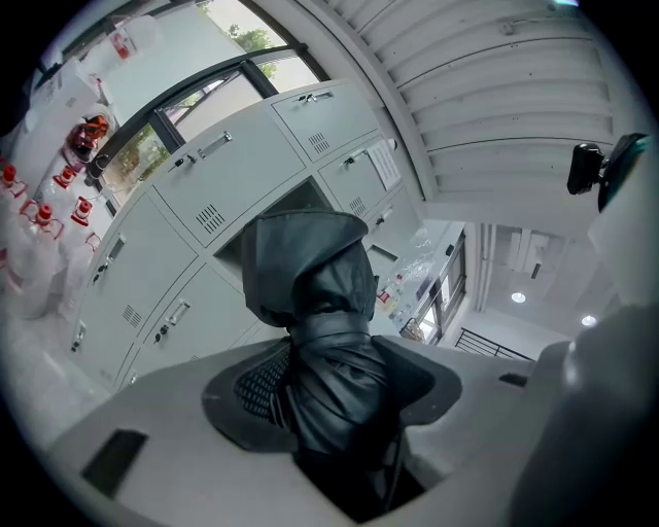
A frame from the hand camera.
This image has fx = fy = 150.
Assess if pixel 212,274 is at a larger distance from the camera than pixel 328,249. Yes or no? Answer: Yes
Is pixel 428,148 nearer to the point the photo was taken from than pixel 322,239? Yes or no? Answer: No
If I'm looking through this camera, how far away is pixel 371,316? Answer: 0.112 metres
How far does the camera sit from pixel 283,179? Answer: 0.462 metres
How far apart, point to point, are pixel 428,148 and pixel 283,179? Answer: 1.771 metres
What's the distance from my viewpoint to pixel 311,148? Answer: 0.480 metres
